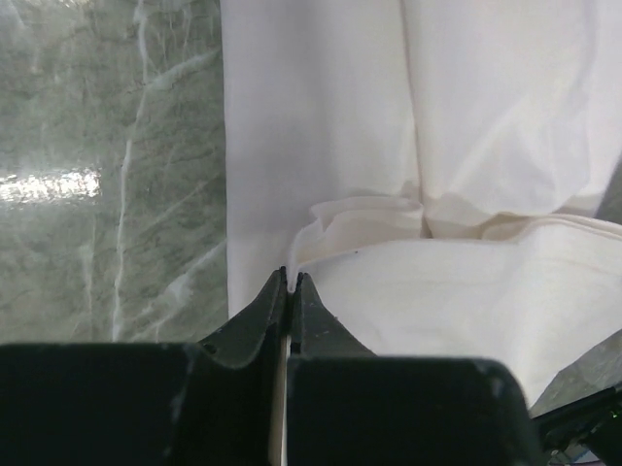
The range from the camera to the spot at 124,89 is 13.9 centimeters.
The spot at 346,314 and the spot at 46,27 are 16.9 centimeters apart.
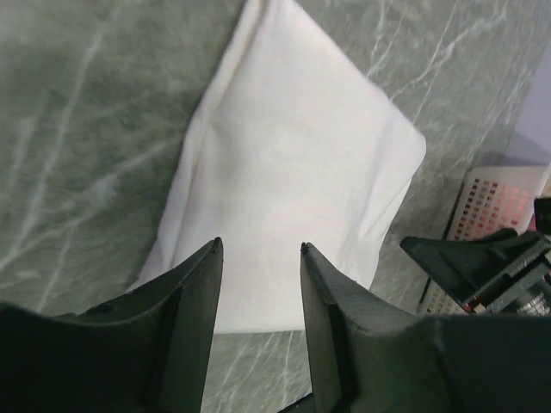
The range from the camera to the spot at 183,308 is 8.7 centimeters.
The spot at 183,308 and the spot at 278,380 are 32.0 centimeters apart.
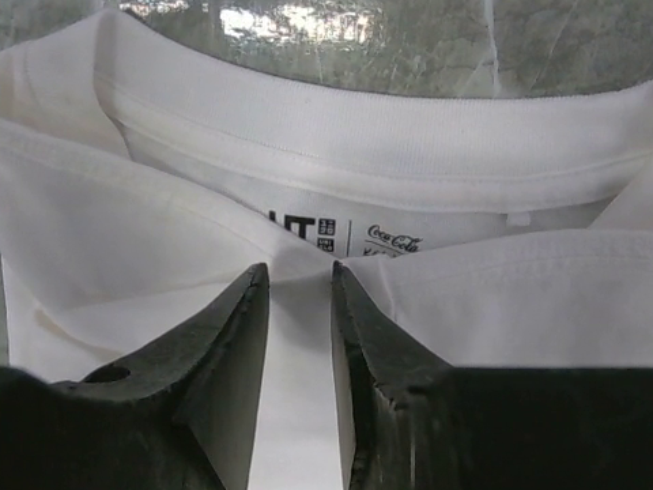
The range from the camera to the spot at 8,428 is 3.6 centimeters.
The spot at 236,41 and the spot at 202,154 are 3.3 centimeters apart.
